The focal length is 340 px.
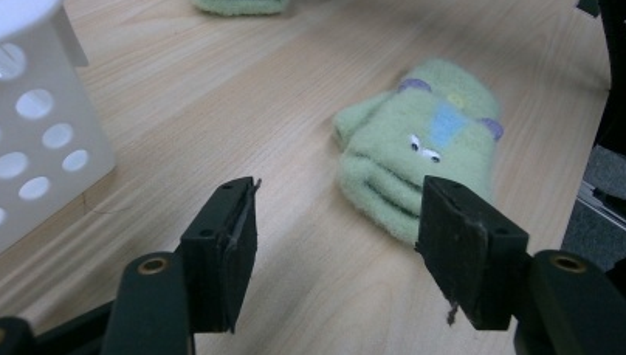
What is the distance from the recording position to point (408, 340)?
0.438 feet

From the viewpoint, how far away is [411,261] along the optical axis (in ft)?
0.496

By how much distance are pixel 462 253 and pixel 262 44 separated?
0.568 feet

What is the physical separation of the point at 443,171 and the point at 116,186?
14.4cm

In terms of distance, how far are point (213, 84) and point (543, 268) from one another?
166 millimetres

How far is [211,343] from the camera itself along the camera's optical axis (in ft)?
0.391

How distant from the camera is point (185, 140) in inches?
6.28

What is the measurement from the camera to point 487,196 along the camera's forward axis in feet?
0.540

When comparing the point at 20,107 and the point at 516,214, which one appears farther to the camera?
the point at 516,214

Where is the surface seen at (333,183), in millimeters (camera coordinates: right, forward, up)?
(10, 164, -3)

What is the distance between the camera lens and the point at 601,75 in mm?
263

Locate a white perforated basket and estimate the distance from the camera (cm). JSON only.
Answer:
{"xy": [31, 146], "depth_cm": 10.1}

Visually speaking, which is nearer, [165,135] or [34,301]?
[34,301]

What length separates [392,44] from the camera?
0.231 m

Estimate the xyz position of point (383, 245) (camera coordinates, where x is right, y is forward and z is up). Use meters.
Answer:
(0.032, 0.152, -0.031)

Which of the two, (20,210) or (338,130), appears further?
(338,130)

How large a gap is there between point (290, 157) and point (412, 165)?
58 mm

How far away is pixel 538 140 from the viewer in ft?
0.692
